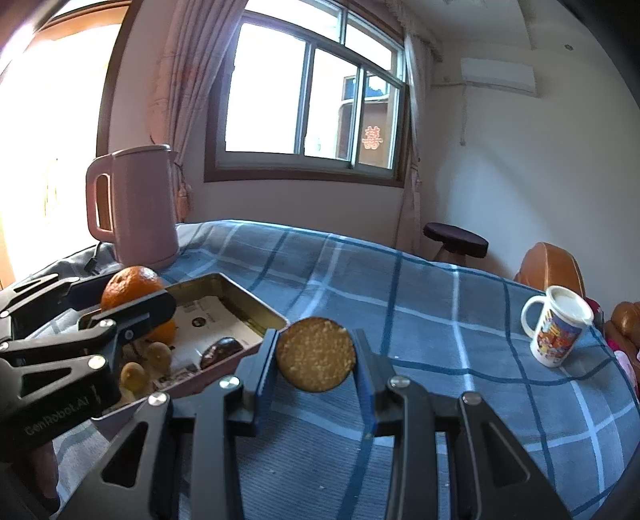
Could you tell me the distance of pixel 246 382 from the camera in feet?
0.267

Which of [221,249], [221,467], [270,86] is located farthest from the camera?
[270,86]

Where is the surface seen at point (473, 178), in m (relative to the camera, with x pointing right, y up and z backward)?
(1.574, 0.939, -1.892)

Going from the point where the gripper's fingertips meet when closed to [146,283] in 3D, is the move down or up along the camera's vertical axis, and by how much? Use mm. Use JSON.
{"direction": "up", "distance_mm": 31}

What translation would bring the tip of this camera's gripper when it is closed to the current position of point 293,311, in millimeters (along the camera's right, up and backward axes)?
(-27, -13, -190)

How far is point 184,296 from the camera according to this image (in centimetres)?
28.0

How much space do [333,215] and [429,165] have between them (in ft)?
4.553

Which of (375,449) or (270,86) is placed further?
(270,86)

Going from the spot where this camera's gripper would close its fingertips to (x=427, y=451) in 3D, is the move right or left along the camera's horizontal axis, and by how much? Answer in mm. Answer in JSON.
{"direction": "right", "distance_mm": 28}

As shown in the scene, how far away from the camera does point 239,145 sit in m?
1.195

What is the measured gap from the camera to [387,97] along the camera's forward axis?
180.3 cm

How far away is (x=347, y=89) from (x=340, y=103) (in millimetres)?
158

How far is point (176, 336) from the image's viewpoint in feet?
0.809

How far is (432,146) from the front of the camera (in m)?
2.106

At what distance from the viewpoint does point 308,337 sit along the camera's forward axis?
4.07 inches

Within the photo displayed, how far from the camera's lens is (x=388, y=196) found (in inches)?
82.91

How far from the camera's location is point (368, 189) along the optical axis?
1.900 metres

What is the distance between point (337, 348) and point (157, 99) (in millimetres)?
1163

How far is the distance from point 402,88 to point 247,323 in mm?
2516

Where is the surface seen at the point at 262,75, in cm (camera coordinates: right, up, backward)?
(-29.0, 115.6, -105.7)

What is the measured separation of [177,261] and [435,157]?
8.518ft

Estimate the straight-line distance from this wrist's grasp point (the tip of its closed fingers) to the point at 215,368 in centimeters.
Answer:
8.8

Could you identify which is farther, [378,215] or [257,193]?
[378,215]

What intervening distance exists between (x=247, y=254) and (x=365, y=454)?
36.2 cm

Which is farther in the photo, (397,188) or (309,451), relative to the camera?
(397,188)

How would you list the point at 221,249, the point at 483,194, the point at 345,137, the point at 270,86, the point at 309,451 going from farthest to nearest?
the point at 483,194 → the point at 345,137 → the point at 270,86 → the point at 221,249 → the point at 309,451

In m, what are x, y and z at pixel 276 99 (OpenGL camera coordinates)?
(-0.217, 1.052, -1.198)
